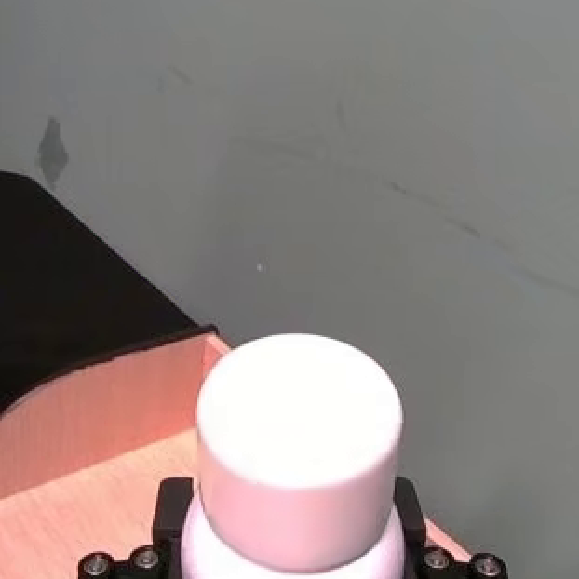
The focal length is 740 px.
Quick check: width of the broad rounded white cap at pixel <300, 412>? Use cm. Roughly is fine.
3 cm
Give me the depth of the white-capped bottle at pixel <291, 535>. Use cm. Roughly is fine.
12 cm
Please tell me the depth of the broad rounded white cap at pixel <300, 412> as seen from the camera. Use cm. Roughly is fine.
12 cm
